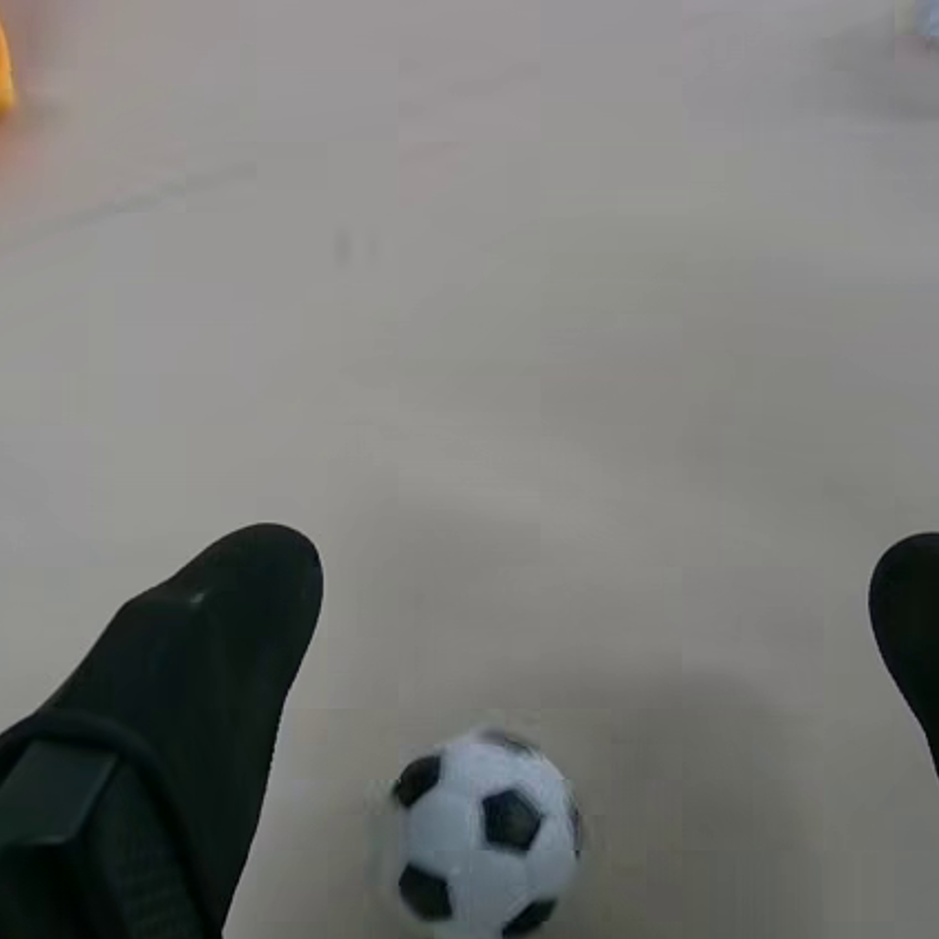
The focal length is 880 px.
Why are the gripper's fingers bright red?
They aren't red; they're black.

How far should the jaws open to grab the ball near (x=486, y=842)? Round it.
0.02 m

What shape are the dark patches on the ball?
The dark patches are pentagons.

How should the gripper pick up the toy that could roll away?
Close both fingers gently around its middle.

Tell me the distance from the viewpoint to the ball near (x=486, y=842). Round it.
0.09 m

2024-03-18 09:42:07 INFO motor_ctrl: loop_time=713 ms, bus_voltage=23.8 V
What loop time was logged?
713 ms

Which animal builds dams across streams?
The beaver.

